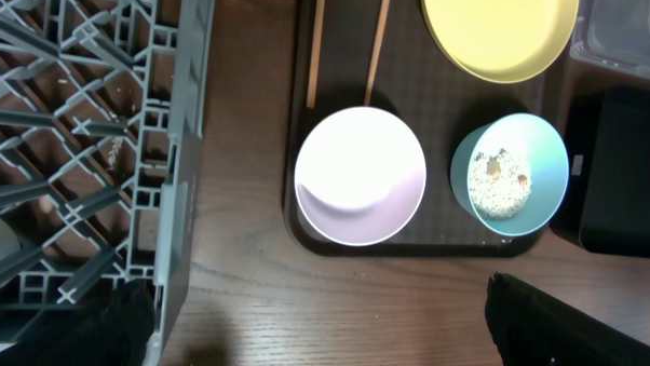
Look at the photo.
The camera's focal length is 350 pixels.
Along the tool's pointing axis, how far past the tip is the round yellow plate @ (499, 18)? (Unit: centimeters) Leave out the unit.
33.4
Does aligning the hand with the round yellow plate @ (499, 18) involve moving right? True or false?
True.
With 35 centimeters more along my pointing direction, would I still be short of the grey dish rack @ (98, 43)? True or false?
False.
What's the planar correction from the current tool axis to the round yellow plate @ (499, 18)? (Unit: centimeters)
right 19.7; up 5.6
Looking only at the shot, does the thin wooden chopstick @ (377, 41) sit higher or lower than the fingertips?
Higher.
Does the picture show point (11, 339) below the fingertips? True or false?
True.
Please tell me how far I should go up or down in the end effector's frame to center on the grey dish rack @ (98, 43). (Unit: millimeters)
up 48
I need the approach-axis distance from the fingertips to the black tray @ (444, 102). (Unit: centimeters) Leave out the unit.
28.9
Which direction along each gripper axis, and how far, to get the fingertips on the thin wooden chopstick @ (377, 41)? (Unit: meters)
right 0.062; up 0.037; forward 0.291
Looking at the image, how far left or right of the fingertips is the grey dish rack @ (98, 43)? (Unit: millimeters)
left 138
